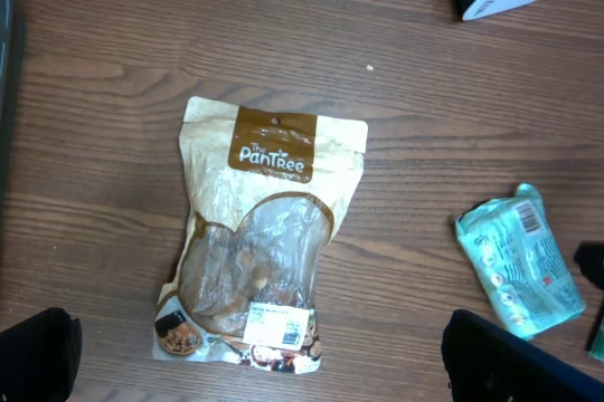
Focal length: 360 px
How much farther forward along the tool axis is the white barcode label at 276,324 than the fingertips?
0.151 m
Left/right offset of the brown snack bag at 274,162 with respect to the end effector?
Right: 0.018 m
Looking down from my wrist, is the teal packet at 506,238 off to my left?
No
Does the TCP fall short of the teal packet at 506,238 after 0.09 m along its heading?
Yes
